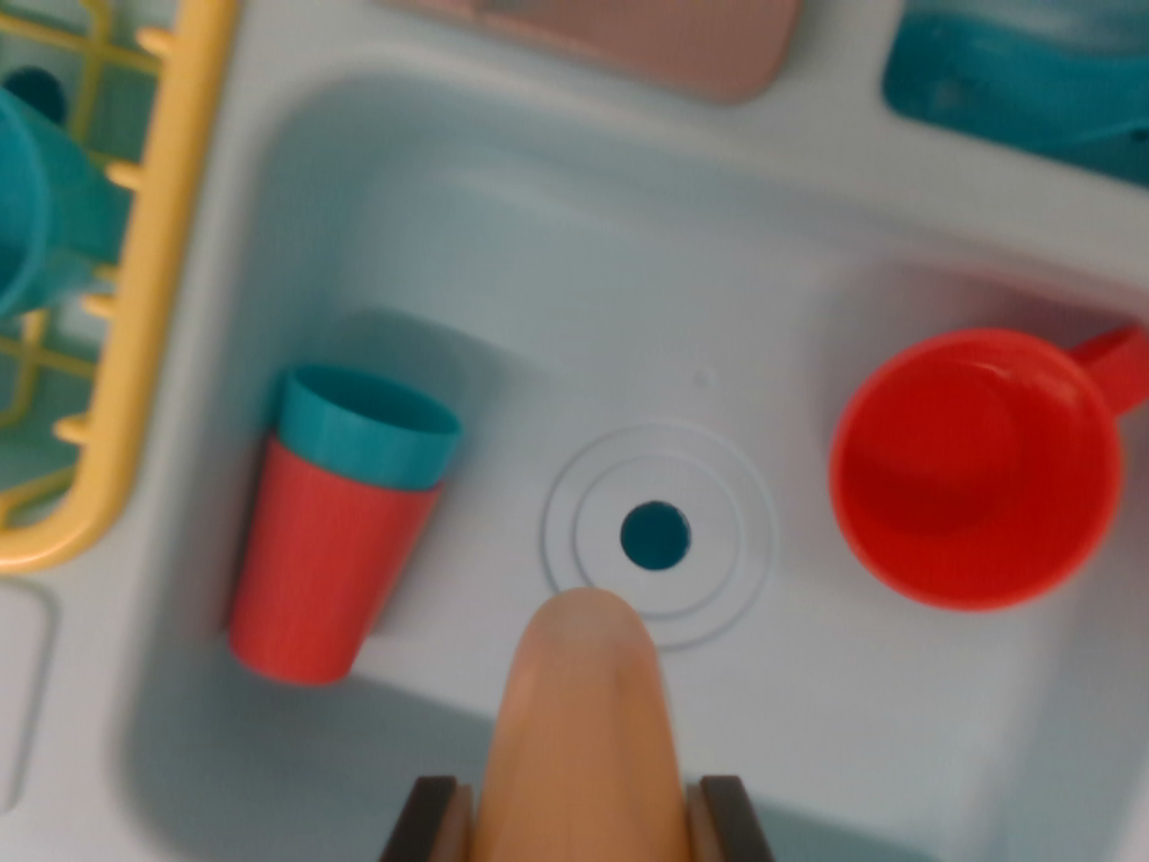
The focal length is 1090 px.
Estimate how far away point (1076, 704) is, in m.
0.254
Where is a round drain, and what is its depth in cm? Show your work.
Pixel: (656, 536)
Endpoints: (563, 472), (760, 582)
Size in the image = √((760 − 563)² + (582 − 472)²) = 226 px
Physical size ≈ 5.8 cm
Distance = focal length × physical size ÷ size in the image = 1090 × 5.8 ÷ 226 = 28.0 cm
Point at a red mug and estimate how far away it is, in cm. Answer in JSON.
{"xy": [973, 467], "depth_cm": 26.5}
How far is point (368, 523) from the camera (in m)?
0.246
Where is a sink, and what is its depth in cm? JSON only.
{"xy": [539, 270], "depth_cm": 27.0}
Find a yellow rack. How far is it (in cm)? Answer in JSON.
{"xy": [153, 288], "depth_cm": 20.8}
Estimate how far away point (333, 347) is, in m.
0.270
